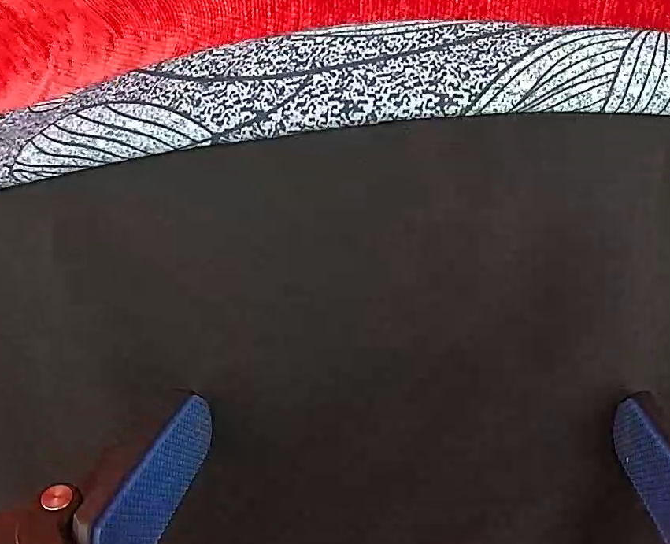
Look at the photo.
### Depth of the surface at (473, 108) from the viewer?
13.7 centimetres

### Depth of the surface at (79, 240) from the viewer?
14.7 centimetres

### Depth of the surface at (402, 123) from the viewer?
14.0 centimetres

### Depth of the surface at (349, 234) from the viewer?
13.4 centimetres

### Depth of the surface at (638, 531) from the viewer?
9.9 centimetres

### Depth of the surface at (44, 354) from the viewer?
13.9 centimetres

